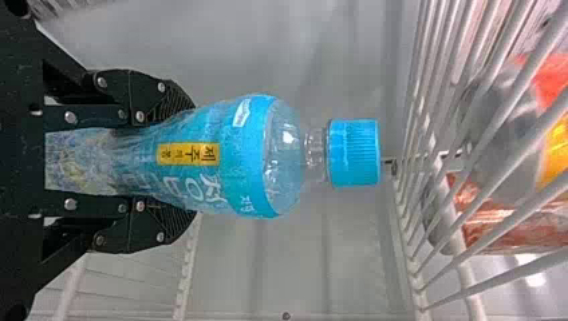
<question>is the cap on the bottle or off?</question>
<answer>on</answer>
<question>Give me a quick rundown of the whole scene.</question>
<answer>A black gripper is holding a clear plastic bottle with a wrapped label, lying sideways in the frame. Behind it are plain grey-white surfaces, with white wire racks at the lower left and on the right. Some red-orange and yellow packaged items show through the right-hand rack.</answer>
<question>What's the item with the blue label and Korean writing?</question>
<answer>a plastic drink bottle</answer>
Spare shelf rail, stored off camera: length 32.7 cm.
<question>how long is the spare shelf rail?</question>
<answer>32.7 cm</answer>
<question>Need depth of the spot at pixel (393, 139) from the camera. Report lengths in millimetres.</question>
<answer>347</answer>
